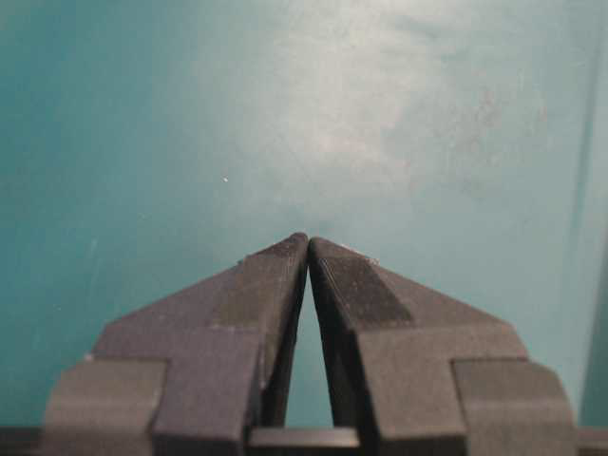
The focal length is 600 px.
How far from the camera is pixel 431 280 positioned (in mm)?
204

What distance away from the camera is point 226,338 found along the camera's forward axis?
3.01 inches

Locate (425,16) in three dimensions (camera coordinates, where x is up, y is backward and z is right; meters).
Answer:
(0.098, -0.285, 0.062)

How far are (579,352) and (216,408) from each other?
0.528 feet

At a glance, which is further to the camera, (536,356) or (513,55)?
(513,55)

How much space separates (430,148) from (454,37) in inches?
2.81

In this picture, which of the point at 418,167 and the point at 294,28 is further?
the point at 294,28

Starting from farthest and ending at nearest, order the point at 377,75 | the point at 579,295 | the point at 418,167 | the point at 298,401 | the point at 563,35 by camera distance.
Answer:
the point at 563,35
the point at 377,75
the point at 418,167
the point at 579,295
the point at 298,401

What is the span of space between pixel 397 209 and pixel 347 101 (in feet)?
0.186

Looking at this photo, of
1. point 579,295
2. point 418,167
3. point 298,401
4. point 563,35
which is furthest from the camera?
point 563,35

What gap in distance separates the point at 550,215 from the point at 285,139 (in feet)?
0.339

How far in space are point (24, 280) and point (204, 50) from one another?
0.125 meters

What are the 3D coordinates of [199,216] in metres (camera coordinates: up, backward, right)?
(0.003, -0.213, -0.033)

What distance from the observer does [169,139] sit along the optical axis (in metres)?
0.232

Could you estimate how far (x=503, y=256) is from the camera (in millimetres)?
211

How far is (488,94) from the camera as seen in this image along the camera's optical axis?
257 millimetres

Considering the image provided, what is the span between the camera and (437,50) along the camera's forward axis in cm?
27.1

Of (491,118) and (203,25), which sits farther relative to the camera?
(203,25)

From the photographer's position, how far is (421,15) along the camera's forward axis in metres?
0.285

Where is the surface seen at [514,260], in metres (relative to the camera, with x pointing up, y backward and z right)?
(-0.013, -0.210, 0.077)

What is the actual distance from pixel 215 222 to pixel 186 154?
0.110 ft

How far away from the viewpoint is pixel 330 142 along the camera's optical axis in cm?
23.6

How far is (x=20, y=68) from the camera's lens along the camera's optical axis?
250mm
